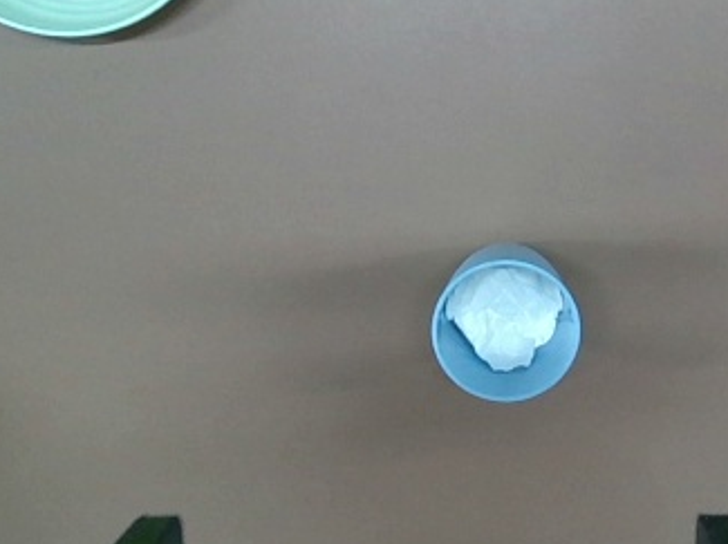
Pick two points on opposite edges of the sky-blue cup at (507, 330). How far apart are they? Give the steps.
Actual size: about 8.8 cm
Edges: (459, 266), (550, 388)
Size in the image = sqrt((550 - 459)^2 + (388 - 266)^2) = 152 px
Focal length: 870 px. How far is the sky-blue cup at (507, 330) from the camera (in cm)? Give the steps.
Depth = focal length * actual size / size in the image = 870 * 8.8 / 152 = 50.4 cm
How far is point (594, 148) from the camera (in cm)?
55.3
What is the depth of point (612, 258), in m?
0.565
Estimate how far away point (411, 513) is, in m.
0.593
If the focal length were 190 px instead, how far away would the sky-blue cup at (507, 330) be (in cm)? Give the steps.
Depth = focal length * actual size / size in the image = 190 * 8.8 / 152 = 11.0 cm
